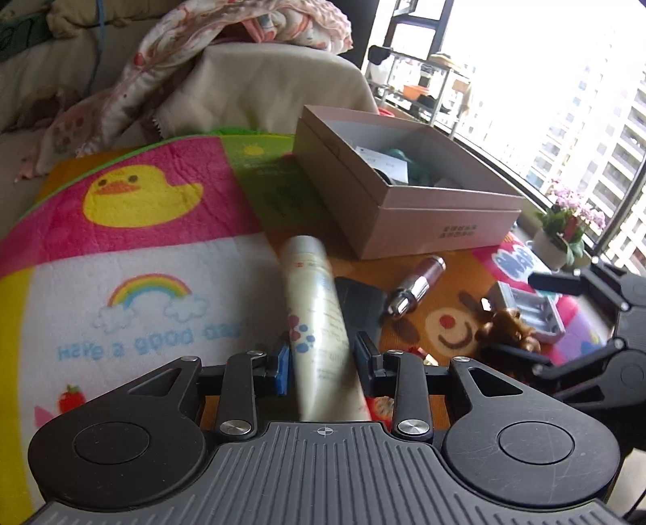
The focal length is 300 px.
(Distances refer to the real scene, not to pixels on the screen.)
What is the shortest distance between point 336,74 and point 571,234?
1.575 m

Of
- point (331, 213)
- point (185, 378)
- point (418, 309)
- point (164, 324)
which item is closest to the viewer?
point (185, 378)

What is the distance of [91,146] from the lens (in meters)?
0.322

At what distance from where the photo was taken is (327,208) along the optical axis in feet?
0.931

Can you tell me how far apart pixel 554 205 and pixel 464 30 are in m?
1.774

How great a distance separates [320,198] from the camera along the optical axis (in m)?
0.296

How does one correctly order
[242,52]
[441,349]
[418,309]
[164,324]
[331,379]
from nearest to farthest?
[331,379]
[164,324]
[441,349]
[418,309]
[242,52]

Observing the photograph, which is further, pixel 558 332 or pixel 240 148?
pixel 240 148

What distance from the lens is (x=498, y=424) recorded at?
2.18 inches

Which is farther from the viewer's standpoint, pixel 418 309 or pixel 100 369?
pixel 418 309

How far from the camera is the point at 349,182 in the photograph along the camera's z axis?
0.239 meters

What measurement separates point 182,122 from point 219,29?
154mm

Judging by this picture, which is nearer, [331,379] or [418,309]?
[331,379]

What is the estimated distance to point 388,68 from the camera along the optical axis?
223.3 cm

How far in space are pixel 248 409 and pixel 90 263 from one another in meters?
0.183

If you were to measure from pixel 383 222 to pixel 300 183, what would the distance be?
0.129 metres

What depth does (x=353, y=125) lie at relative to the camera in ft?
1.170

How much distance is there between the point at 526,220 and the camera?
164.5 cm

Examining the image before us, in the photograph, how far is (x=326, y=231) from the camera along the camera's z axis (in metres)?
0.258

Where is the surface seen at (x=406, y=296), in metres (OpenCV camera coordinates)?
(0.055, 0.020, 0.196)

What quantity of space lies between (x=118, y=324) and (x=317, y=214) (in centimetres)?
19.0

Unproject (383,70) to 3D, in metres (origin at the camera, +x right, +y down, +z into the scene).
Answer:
(0.528, -1.742, 2.233)

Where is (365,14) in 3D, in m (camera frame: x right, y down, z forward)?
(0.147, -0.888, 0.779)
